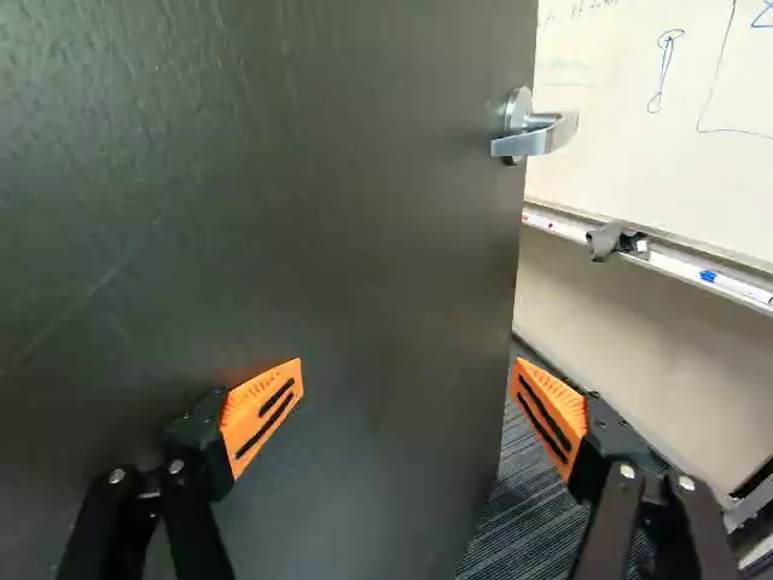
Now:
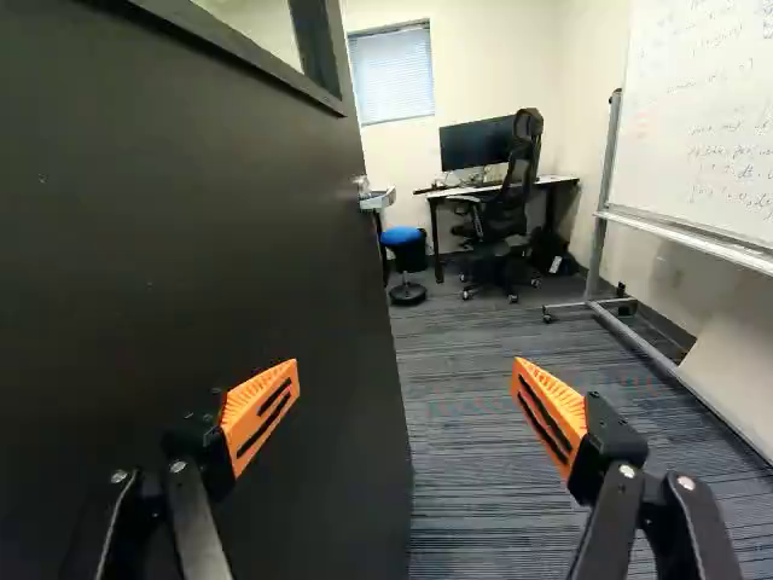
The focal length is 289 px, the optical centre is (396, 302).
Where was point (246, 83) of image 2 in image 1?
out of view
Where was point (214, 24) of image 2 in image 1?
out of view
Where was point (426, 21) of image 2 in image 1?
out of view
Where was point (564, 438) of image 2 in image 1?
on the gripper
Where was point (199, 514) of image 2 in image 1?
on the gripper
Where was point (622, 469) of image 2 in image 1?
on the gripper
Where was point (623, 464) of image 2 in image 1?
on the gripper
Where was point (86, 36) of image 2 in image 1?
out of view
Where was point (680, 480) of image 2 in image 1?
on the gripper
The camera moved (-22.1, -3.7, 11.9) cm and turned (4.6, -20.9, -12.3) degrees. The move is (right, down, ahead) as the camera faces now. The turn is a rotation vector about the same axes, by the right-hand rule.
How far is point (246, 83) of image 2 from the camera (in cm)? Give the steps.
In image 1: out of view, so can't triangulate
Estimated depth: about 24.3 cm
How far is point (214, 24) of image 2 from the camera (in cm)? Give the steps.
In image 1: out of view, so can't triangulate
Estimated depth: about 20.0 cm
